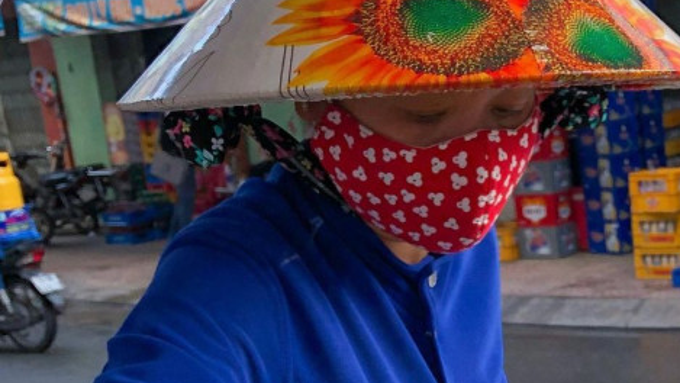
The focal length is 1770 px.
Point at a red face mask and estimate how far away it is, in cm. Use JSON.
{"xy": [424, 177], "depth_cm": 143.4}
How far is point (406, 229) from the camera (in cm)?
147.0
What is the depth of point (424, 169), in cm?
142.8
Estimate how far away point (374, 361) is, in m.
1.48
